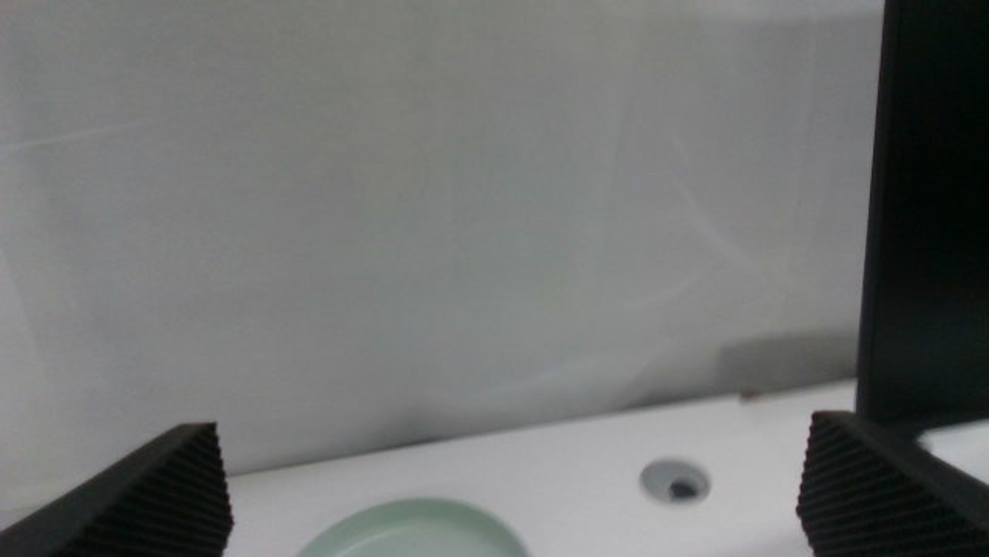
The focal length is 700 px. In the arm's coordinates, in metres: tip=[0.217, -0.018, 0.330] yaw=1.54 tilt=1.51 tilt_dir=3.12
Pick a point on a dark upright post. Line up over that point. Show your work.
Dark upright post: pixel (931, 203)
Where the gripper would land: below the image
Error right in the image ≈ 0.242 m
Error up in the image ≈ 0.300 m
Image right, in the arm's axes = (cos(yaw), sin(yaw)) = (cos(1.54), sin(1.54)) = (0.031, 1.000)
Image up, in the arm's axes = (-sin(yaw), cos(yaw)) = (-1.000, 0.031)
Move = error right × image right + error up × image up = 0.242 × (0.031, 1.000) + 0.300 × (-1.000, 0.031) = (-0.292, 0.251) m
Target = tip + move = (0.217, -0.018) + (-0.292, 0.251) = (-0.075, 0.233) m
Distance to move = √((-0.292)² + 0.251²) = 0.385 m
Lined up to begin with (within 0.02 m)? 0.385 ≥ 0.02, so no
